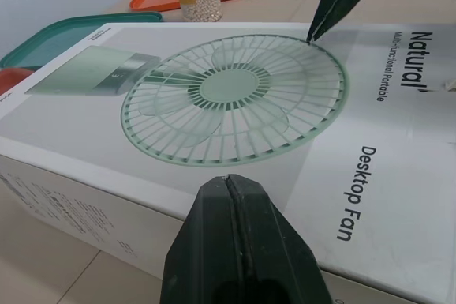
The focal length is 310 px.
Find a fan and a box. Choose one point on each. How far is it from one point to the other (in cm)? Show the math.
Fan: at (238, 99), depth: about 14.9 cm
Box: at (106, 141), depth: about 14.7 cm
Difference across the image: about 6.5 cm
Depth difference = 14.9 - 14.7 = 0.2 cm
Distance = sqrt(difference across the image^2 + depth difference^2) = sqrt(6.5^2 + 0.2^2) = 6.5 cm
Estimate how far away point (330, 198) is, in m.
0.104
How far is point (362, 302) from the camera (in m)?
0.092
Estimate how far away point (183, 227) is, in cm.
7.2
